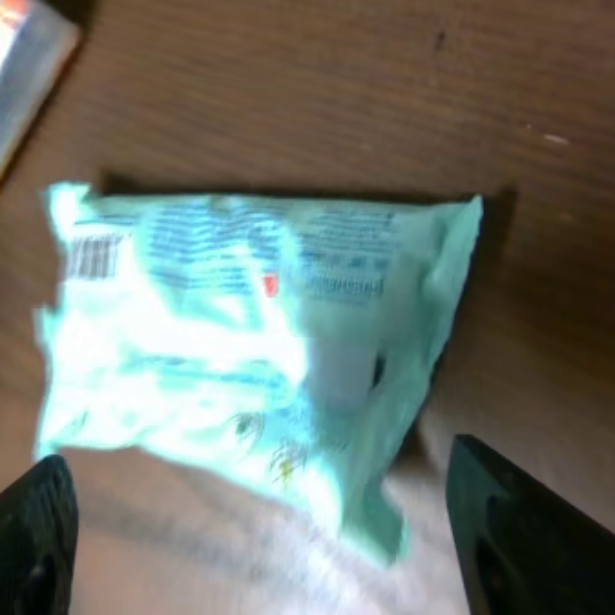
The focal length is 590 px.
Gripper-to-barcode alignment offset, please. Report lengths in meters. Answer in JSON. Use signs: + is left and down.
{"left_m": 0.042, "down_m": -0.009}
How far ahead, along the approach direction, is the barcode from the gripper fingers? Report lengths in meters. Answer in JSON.
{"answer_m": 0.079}
Give the distance from the end effector fingertips to the pale green soft wipes packet. Report lengths in meters. Answer in JSON.
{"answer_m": 0.051}
